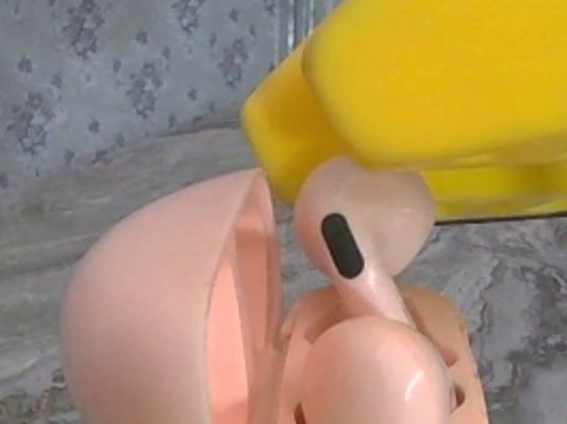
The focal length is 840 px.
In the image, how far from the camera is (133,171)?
2.210 ft

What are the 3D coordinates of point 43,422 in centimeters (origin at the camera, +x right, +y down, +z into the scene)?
(-11.3, 10.0, 40.7)

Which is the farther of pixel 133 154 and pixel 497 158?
pixel 133 154

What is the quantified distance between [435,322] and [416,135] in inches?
0.73

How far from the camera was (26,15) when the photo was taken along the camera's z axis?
25.09 inches

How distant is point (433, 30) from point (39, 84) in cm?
62.3

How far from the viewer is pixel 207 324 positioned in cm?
6.8

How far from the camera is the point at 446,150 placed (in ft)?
0.267

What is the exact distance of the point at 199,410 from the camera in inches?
2.58

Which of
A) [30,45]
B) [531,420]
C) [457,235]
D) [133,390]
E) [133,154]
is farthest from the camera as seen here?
[133,154]

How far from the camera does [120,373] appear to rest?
0.224ft

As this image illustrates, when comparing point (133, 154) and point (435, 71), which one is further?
point (133, 154)

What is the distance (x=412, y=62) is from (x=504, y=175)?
4.1 cm

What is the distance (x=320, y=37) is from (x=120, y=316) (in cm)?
3.5

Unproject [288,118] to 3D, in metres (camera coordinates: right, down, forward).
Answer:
(0.001, -0.011, 0.102)

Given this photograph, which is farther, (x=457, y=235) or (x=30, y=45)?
(x=30, y=45)

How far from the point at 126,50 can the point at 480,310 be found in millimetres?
387

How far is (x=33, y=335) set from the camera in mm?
471

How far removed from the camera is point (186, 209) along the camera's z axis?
78 mm

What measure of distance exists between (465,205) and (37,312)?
0.416 m

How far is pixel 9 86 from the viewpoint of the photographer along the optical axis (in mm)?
644

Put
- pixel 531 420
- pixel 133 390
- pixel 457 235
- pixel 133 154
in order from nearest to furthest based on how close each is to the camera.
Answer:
pixel 133 390
pixel 531 420
pixel 457 235
pixel 133 154

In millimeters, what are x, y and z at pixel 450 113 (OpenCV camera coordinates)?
(16, -9, 80)
